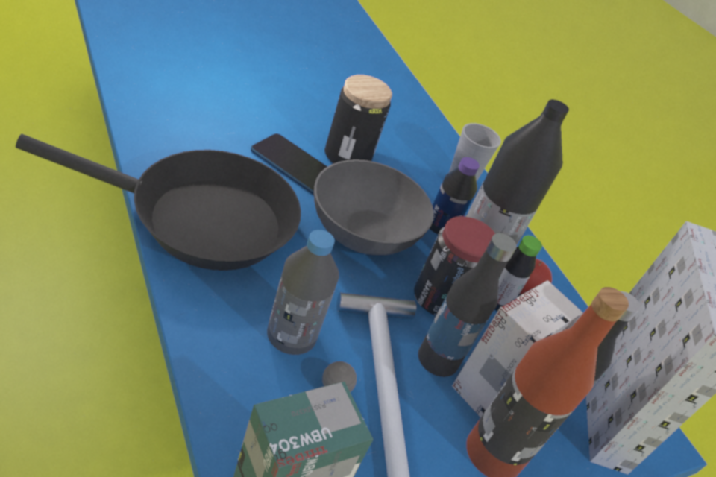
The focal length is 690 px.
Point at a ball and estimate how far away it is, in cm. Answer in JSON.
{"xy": [339, 375], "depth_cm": 84.1}
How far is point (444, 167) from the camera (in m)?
1.293
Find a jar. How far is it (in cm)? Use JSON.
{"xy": [450, 259], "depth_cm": 93.4}
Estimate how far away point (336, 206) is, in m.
1.114
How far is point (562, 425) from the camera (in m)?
0.926
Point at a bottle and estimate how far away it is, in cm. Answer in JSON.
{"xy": [455, 194], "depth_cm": 108.7}
